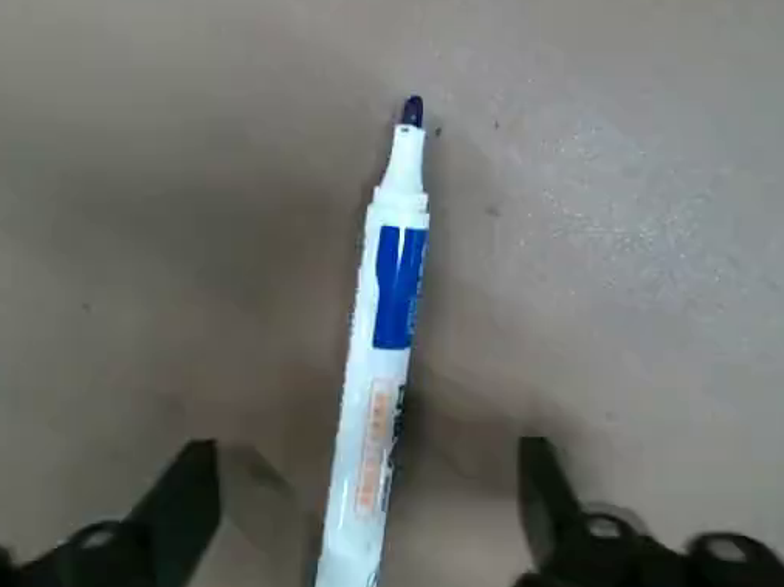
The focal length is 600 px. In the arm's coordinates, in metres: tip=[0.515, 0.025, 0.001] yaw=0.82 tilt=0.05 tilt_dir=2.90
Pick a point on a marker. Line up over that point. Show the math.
Marker: at (380, 378)
Going straight down, the gripper lands at: (373, 451)
Error right in the image ≈ 0.003 m
Error up in the image ≈ 0.025 m
Image right, in the arm's axes = (cos(yaw), sin(yaw)) = (cos(0.82), sin(0.82)) = (0.682, 0.731)
Image up, in the arm's axes = (-sin(yaw), cos(yaw)) = (-0.731, 0.682)
Move = error right × image right + error up × image up = 0.003 × (0.682, 0.731) + 0.025 × (-0.731, 0.682) = (-0.016, 0.019) m
New position = tip + move = (0.515, 0.025) + (-0.016, 0.019) = (0.499, 0.044) m
Distance to move = √((-0.016)² + 0.019²) = 0.025 m
Lined up to begin with (within 0.02 m)? 0.025 ≥ 0.02, so no
